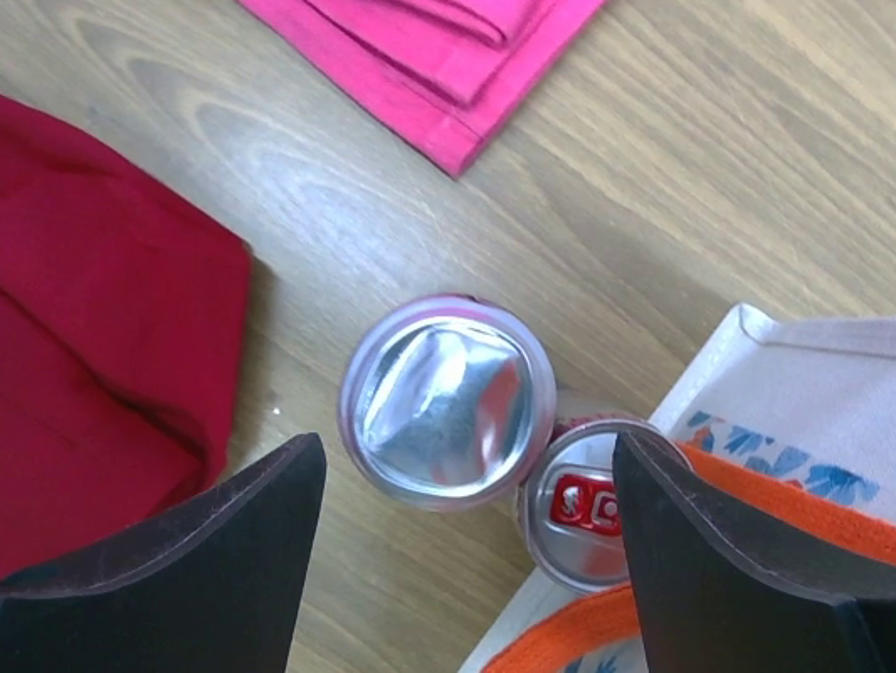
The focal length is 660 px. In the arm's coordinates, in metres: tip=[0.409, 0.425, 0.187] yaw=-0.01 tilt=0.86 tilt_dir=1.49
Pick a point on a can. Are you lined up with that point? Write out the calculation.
Can: at (448, 386)
Where the gripper would land if lowered vertically: (462, 439)
Error right in the image ≈ -0.003 m
Error up in the image ≈ 0.013 m
Image right, in the arm's axes = (cos(yaw), sin(yaw)) = (cos(-0.01), sin(-0.01)) = (1.000, -0.010)
Image up, in the arm's axes = (-sin(yaw), cos(yaw)) = (0.010, 1.000)
Move = error right × image right + error up × image up = -0.003 × (1.000, -0.010) + 0.013 × (0.010, 1.000) = (-0.003, 0.013) m
New position = tip + move = (0.409, 0.425) + (-0.003, 0.013) = (0.406, 0.438) m
Length of the move = √((-0.003)² + 0.013²) = 0.013 m
Lined up (within 0.02 m)? 0.013 < 0.02, so yes
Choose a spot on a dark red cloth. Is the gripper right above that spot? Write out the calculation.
Dark red cloth: at (101, 293)
Where the gripper would land if lowered vertically: (462, 439)
Error right in the image ≈ -0.148 m
Error up in the image ≈ 0.050 m
Image right, in the arm's axes = (cos(yaw), sin(yaw)) = (cos(-0.01), sin(-0.01)) = (1.000, -0.010)
Image up, in the arm's axes = (-sin(yaw), cos(yaw)) = (0.010, 1.000)
Move = error right × image right + error up × image up = -0.148 × (1.000, -0.010) + 0.050 × (0.010, 1.000) = (-0.147, 0.051) m
New position = tip + move = (0.409, 0.425) + (-0.147, 0.051) = (0.262, 0.476) m
Length of the move = √((-0.147)² + 0.051²) = 0.156 m
Lined up (within 0.02 m)? 0.156 ≥ 0.02, so no
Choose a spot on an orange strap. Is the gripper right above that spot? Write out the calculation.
Orange strap: at (594, 621)
Where the gripper would land if lowered vertically: (462, 439)
Error right in the image ≈ 0.036 m
Error up in the image ≈ -0.053 m
Image right, in the arm's axes = (cos(yaw), sin(yaw)) = (cos(-0.01), sin(-0.01)) = (1.000, -0.010)
Image up, in the arm's axes = (-sin(yaw), cos(yaw)) = (0.010, 1.000)
Move = error right × image right + error up × image up = 0.036 × (1.000, -0.010) + (-0.053) × (0.010, 1.000) = (0.035, -0.053) m
New position = tip + move = (0.409, 0.425) + (0.035, -0.053) = (0.444, 0.372) m
Length of the move = √(0.035² + (-0.053)²) = 0.064 m
Lined up (within 0.02 m)? 0.064 ≥ 0.02, so no
